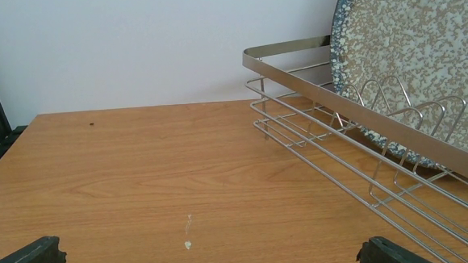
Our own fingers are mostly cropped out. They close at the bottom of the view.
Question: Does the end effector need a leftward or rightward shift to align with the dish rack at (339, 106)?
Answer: Hmm, right.

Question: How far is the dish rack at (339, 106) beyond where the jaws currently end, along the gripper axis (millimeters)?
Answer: The dish rack at (339, 106): 153 mm.

